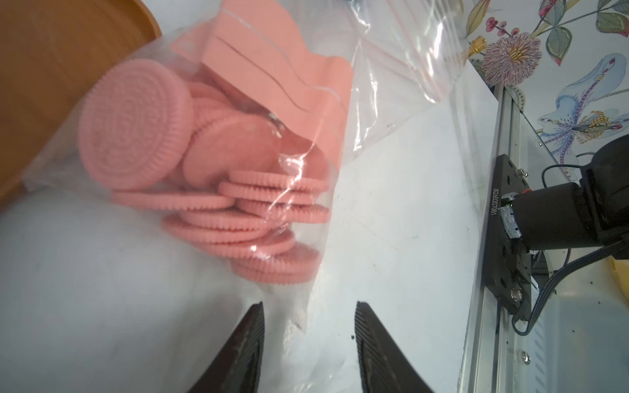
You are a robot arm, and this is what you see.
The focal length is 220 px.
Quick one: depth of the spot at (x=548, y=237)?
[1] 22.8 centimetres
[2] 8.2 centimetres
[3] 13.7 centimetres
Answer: [1] 22.8 centimetres
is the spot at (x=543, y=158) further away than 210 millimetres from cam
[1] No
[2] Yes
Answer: [2] Yes
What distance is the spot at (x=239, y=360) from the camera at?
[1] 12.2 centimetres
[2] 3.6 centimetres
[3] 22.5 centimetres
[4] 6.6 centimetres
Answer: [4] 6.6 centimetres
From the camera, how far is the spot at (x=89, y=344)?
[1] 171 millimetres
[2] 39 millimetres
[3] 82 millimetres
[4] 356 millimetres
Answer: [3] 82 millimetres
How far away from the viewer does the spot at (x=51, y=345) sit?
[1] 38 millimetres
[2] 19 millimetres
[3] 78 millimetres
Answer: [3] 78 millimetres
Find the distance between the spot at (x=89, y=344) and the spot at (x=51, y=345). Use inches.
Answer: 0.4 inches.
